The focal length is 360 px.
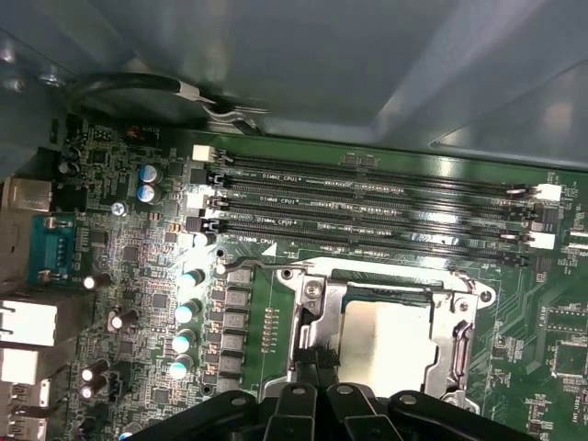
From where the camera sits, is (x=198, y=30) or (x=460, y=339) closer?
(x=198, y=30)

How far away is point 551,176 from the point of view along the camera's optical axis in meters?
0.171

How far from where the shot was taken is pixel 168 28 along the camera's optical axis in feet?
0.295

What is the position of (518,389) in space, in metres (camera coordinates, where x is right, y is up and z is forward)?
(0.109, -0.079, 0.174)

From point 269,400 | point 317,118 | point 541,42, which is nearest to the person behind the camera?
point 541,42

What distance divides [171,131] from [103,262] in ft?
0.233

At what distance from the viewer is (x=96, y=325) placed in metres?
0.175

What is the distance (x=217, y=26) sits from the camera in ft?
0.288

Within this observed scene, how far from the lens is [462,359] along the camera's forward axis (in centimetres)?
16.8

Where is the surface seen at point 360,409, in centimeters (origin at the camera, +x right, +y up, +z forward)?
(1.9, -5.3, 10.3)

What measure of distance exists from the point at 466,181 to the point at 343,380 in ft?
0.358

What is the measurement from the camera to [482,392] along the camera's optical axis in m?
0.174

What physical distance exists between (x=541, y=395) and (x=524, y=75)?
162mm

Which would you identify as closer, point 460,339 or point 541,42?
point 541,42

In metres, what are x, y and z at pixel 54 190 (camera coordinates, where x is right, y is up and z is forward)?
(-0.100, 0.014, 0.151)

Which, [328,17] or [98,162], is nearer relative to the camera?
[328,17]

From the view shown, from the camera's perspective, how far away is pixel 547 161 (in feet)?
0.539

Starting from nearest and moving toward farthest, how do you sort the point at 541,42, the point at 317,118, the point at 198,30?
1. the point at 541,42
2. the point at 198,30
3. the point at 317,118

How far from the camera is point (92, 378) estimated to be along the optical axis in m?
0.164

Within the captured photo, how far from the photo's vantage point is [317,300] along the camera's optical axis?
17.0 cm

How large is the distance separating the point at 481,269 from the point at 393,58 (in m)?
0.121

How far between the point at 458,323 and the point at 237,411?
0.371 ft

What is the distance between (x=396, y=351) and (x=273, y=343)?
58 mm
